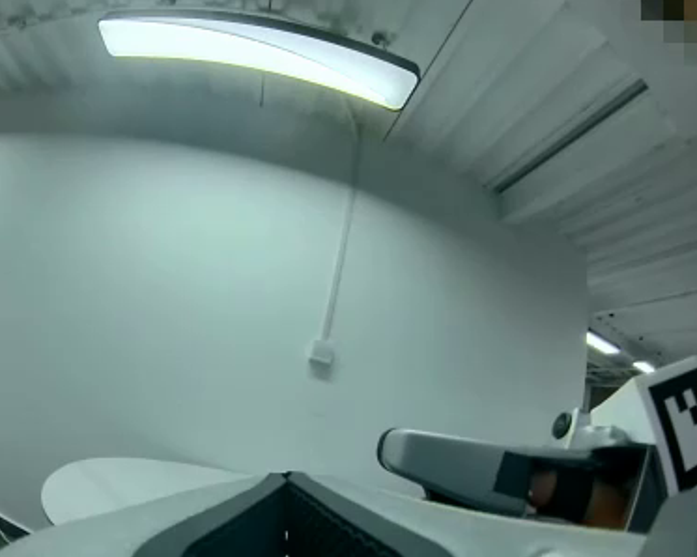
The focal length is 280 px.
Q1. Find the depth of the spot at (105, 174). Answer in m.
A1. Around 1.089 metres.

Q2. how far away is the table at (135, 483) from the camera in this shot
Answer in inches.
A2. I'd estimate 22.1 inches.

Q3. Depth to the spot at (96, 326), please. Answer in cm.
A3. It's about 89.2 centimetres away.

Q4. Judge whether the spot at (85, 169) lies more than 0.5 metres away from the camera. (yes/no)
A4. yes

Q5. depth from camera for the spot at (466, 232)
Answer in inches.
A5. Somewhere near 65.8 inches.

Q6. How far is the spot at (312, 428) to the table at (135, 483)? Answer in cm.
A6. Approximately 72.5 centimetres.

